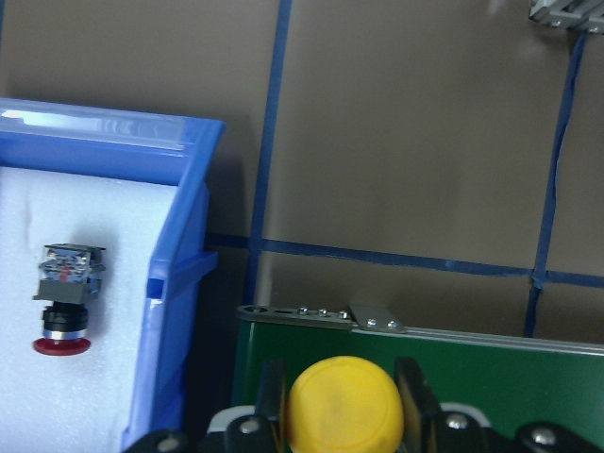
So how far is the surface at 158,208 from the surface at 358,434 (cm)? The segment joining the surface at 158,208 and the surface at 358,434 has a length of 25.9 cm.
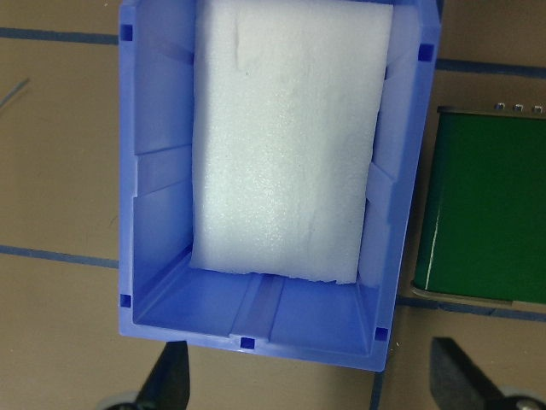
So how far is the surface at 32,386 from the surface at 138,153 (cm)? The segment joining the surface at 32,386 and the surface at 138,153 has a length of 39.6 cm.
